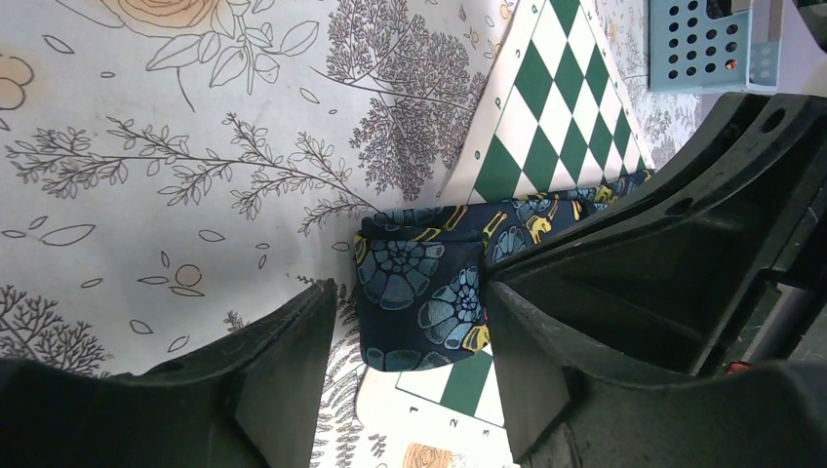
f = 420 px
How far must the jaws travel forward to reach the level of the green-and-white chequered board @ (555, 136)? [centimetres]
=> 16.2 centimetres.
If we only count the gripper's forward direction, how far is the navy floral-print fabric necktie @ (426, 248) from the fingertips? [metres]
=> 0.013 metres.
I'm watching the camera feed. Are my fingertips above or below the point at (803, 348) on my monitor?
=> Above.
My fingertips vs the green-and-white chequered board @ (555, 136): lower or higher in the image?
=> Lower.
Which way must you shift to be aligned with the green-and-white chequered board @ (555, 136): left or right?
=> Right.
